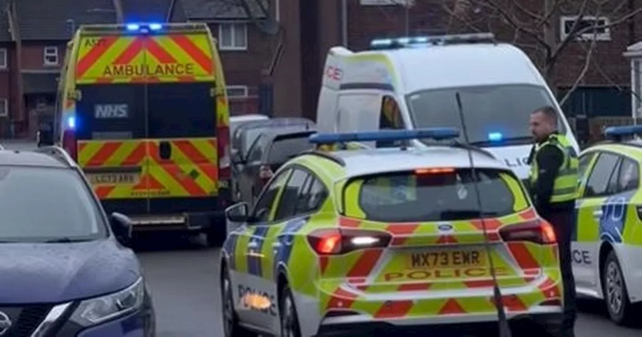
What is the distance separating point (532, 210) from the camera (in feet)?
36.5

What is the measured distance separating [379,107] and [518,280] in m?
9.59

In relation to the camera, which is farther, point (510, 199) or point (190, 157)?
point (190, 157)

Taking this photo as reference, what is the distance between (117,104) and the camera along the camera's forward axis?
22.6 meters

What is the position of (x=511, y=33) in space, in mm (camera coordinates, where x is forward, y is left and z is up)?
(39562, -4453, 3154)

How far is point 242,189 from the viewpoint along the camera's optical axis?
2759cm

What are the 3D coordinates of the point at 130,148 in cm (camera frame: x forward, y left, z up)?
(2280, 257, 27)

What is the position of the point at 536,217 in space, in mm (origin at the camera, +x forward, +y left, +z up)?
(11070, -1410, -323)

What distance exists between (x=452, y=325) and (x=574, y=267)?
5257 mm

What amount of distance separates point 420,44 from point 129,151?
438 cm

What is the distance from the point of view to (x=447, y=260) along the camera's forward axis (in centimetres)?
1072

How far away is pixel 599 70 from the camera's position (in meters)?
33.3

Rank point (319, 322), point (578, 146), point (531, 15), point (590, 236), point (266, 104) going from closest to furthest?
point (319, 322) < point (590, 236) < point (578, 146) < point (531, 15) < point (266, 104)

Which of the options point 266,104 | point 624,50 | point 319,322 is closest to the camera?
point 319,322

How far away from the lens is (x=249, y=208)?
44.5 feet

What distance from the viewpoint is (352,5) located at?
47531 millimetres

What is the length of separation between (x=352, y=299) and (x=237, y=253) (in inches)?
104

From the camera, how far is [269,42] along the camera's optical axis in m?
68.9

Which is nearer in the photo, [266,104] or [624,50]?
[624,50]

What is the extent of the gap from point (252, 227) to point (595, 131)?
81.4 ft

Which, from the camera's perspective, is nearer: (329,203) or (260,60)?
(329,203)

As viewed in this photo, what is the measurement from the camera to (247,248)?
1273 cm

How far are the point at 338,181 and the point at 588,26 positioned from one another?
64.8ft
